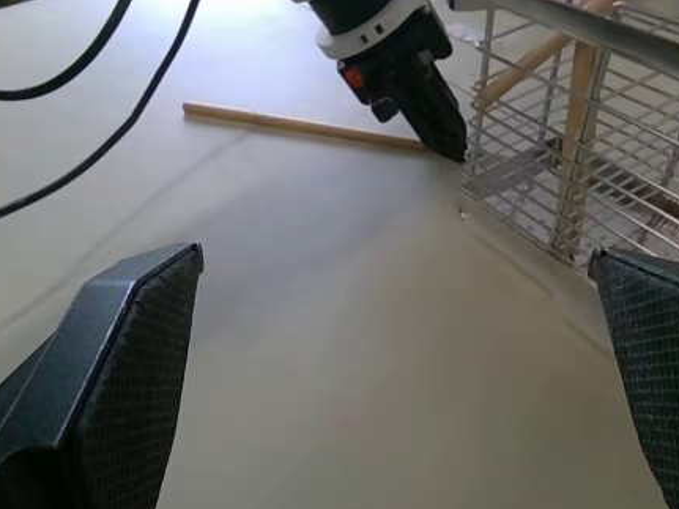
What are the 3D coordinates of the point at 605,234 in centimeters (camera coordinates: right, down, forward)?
(13.5, -1.1, 32.2)

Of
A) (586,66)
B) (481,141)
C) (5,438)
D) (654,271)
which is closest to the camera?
(5,438)

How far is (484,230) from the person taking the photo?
346mm

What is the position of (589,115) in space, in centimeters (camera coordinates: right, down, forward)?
(10.7, -5.9, 26.8)

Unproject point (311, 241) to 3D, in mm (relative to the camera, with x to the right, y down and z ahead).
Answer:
(-16, -7, 347)

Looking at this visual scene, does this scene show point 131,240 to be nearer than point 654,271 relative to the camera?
No

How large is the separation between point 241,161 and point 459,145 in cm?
14.0

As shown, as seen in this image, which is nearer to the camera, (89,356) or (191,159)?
(89,356)

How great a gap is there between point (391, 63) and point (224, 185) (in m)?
0.127

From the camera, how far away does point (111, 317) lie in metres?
0.068

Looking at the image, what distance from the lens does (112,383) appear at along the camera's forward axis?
63 millimetres

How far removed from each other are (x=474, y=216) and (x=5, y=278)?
10.35 inches

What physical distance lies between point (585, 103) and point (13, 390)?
26.0 centimetres

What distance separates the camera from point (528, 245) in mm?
333

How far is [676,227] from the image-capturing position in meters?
0.304

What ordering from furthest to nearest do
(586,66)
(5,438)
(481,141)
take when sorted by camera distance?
1. (481,141)
2. (586,66)
3. (5,438)

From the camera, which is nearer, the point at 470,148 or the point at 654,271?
the point at 654,271

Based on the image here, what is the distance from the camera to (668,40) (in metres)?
0.201

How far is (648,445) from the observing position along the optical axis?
8.6 centimetres

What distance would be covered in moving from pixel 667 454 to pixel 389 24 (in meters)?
0.293

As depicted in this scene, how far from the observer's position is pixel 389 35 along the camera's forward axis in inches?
13.50

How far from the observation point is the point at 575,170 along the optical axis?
281mm

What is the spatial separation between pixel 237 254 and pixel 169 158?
4.36 inches
